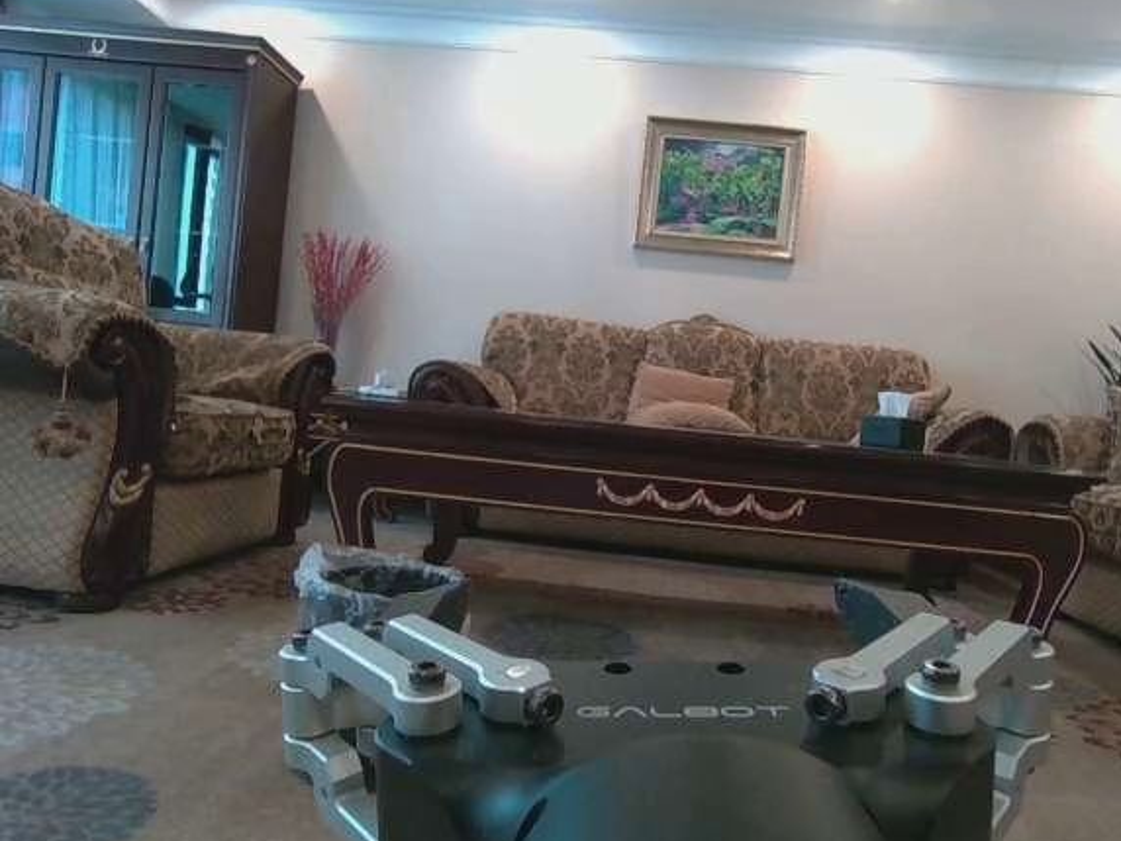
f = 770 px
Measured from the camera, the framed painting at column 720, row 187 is 150 in away.
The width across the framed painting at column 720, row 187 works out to 31 in.
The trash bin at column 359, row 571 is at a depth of 47 in.
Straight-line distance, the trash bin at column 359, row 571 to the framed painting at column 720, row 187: 122 in.
